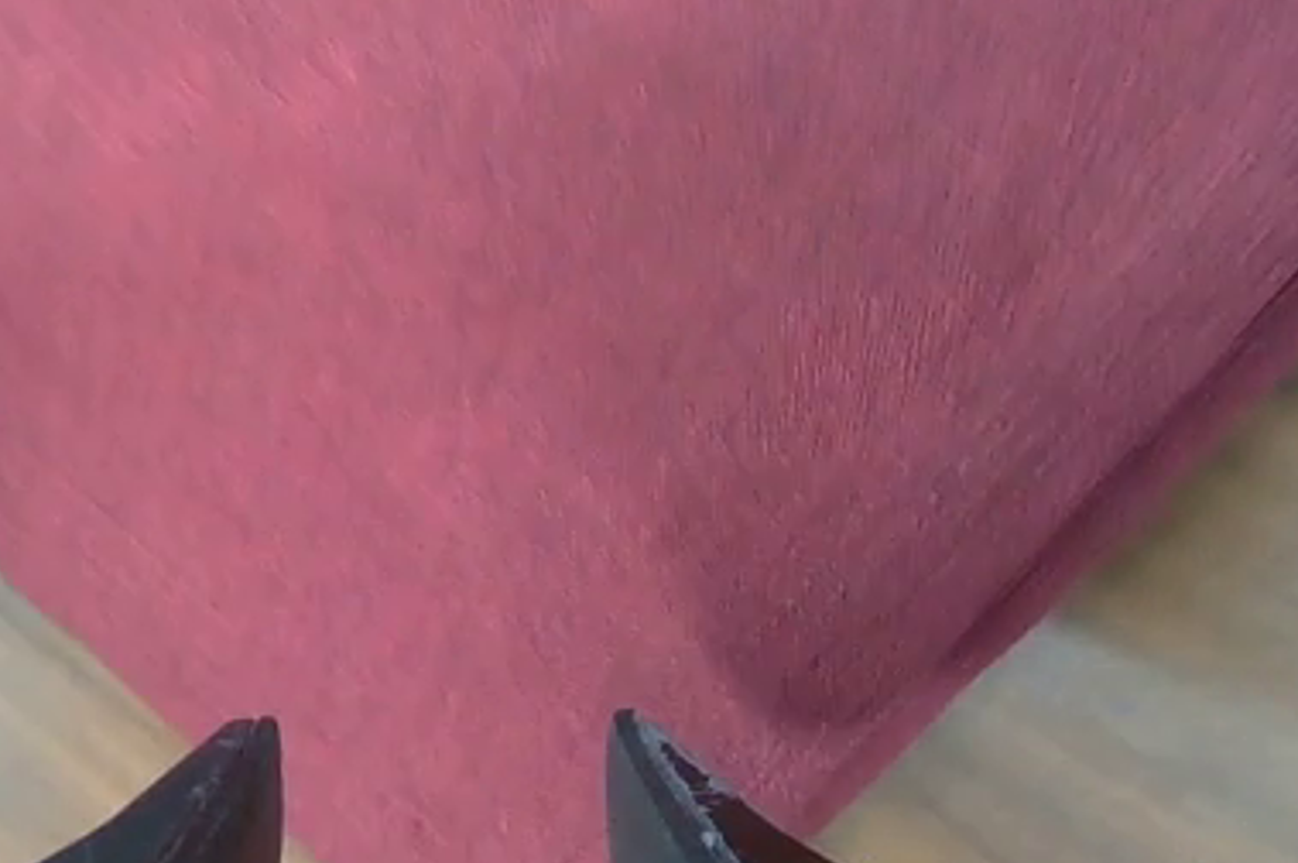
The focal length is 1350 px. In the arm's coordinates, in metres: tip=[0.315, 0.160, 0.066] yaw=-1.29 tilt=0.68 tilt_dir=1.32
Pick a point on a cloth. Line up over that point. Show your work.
Cloth: pixel (498, 241)
Spot straight below the gripper: (666, 539)
Error right in the image ≈ -0.028 m
Error up in the image ≈ 0.038 m
Image right, in the arm's axes = (cos(yaw), sin(yaw)) = (cos(-1.29), sin(-1.29)) = (0.277, -0.961)
Image up, in the arm's axes = (-sin(yaw), cos(yaw)) = (0.961, 0.277)
Move = error right * image right + error up * image up = -0.028 * (0.277, -0.961) + 0.038 * (0.961, 0.277) = (0.029, 0.037) m
New position = tip + move = (0.315, 0.160) + (0.029, 0.037) = (0.344, 0.197) m
Length of the move = sqrt(0.029^2 + 0.037^2) = 0.047 m
Lined up already (within 0.02 m)? 0.047 >= 0.02, so no
